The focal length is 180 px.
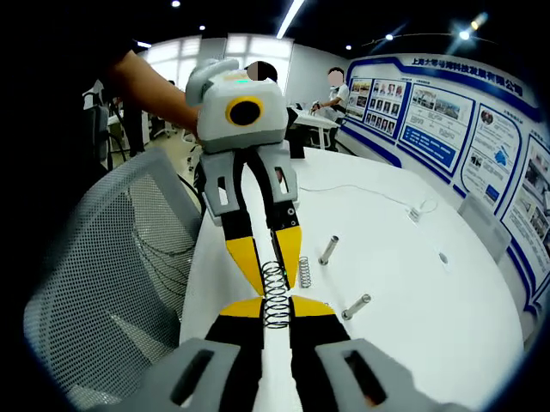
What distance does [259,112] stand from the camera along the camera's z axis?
0.12 meters

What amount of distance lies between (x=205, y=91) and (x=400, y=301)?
392 mm

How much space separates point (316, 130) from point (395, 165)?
1.44 metres

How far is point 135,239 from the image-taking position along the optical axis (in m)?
0.20

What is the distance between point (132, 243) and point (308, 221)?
1.069 ft

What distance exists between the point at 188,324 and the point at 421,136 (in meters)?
2.94

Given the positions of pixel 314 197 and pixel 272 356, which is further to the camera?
pixel 314 197

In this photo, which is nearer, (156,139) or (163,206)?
(163,206)

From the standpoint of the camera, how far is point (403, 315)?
0.21 meters

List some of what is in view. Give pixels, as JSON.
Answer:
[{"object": "grey mesh office chair", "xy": [113, 258]}]

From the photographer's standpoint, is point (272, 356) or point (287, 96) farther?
point (287, 96)

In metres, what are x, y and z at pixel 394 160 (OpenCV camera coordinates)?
(1.924, -0.877, 2.475)

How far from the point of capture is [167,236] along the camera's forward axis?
0.26 m

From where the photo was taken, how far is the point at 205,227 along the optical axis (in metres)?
0.32

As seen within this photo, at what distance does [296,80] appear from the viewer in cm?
359.3

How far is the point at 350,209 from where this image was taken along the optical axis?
0.44 metres

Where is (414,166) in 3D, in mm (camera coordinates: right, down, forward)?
(1982, -667, 2023)

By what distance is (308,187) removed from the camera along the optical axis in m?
0.50
